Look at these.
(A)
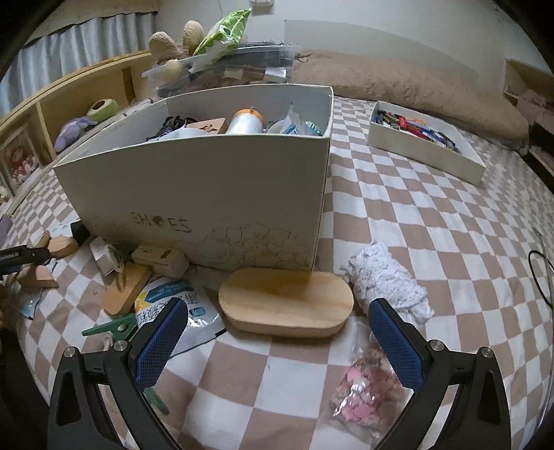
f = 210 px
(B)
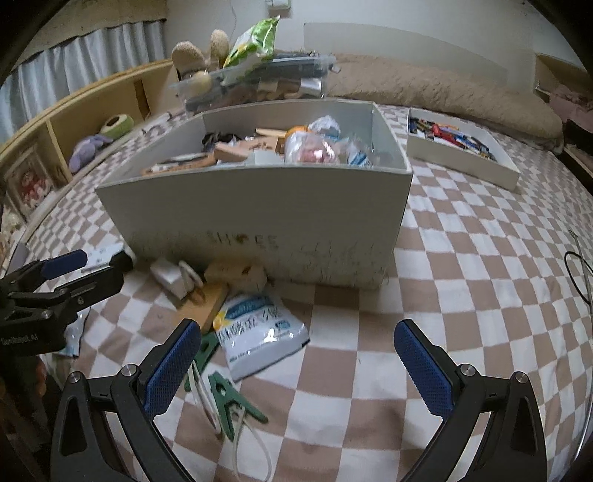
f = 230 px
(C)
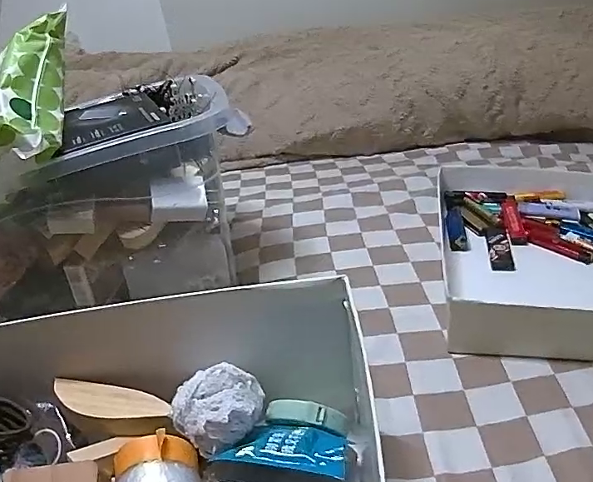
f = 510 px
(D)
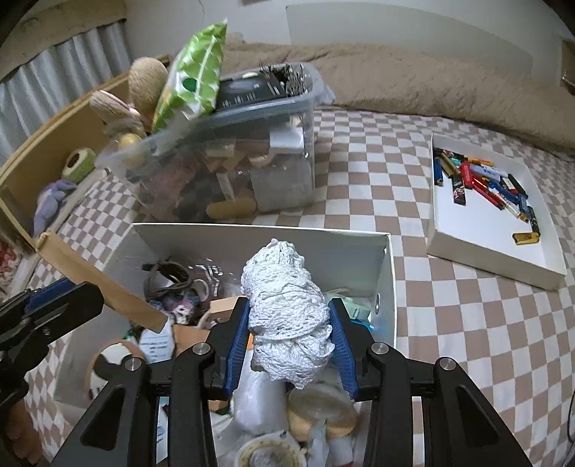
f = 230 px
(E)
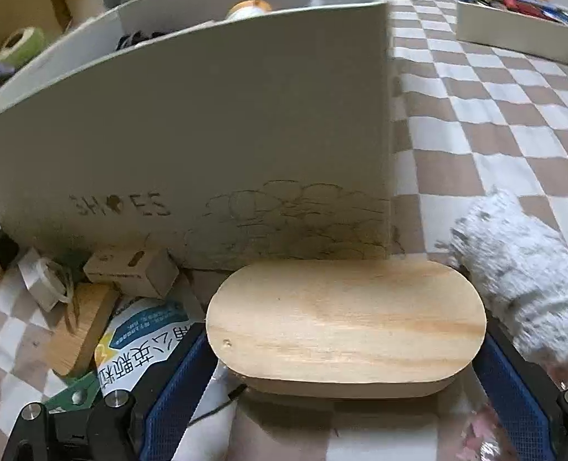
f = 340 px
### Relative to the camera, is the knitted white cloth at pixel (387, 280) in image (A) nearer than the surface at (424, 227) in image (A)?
yes

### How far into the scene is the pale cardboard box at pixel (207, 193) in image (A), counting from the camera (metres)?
0.117 metres

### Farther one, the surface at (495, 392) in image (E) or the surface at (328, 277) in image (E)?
the surface at (328, 277) in image (E)

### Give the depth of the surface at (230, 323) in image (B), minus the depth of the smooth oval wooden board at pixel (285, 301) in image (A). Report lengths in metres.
0.039 metres

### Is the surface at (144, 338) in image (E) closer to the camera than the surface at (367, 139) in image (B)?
yes

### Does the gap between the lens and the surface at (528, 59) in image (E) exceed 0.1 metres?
yes

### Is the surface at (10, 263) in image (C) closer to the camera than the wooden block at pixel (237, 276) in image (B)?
no

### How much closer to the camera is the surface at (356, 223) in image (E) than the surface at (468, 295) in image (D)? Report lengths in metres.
0.112 metres

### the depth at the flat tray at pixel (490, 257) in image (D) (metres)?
0.227 metres

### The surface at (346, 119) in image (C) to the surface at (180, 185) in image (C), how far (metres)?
0.481 metres

